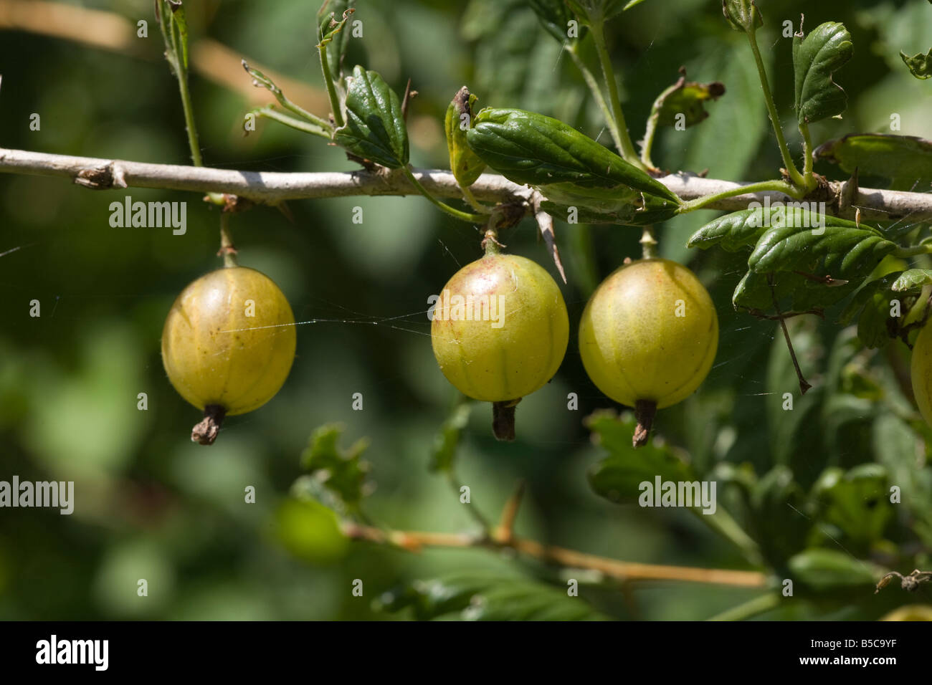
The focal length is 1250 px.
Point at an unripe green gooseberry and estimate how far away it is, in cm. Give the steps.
Location: (649, 335)
Opposite edges: (636, 446), (662, 259)
Size in the image = √((662 − 636)² + (446 − 259)²) = 189 px
True size ≈ 2.2 cm
Depth = focal length × true size / size in the image = 1250 × 2.2 / 189 = 14.6 cm
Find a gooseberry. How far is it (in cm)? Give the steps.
Location: (500, 332)
Opposite edges: (497, 437), (502, 254)
Size in the image = √((502 − 497)² + (437 − 254)²) = 183 px
True size ≈ 2.1 cm
Depth = focal length × true size / size in the image = 1250 × 2.1 / 183 = 14.3 cm
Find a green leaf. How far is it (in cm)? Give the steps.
Location: (484, 599)
Opposite edges: (382, 595), (606, 618)
Size in the image = √((606 − 382)² + (618 − 595)²) = 225 px
True size ≈ 3.5 cm
Depth = focal length × true size / size in the image = 1250 × 3.5 / 225 = 19.4 cm
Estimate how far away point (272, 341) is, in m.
0.16
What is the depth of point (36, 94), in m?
0.29
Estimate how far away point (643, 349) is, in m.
0.14
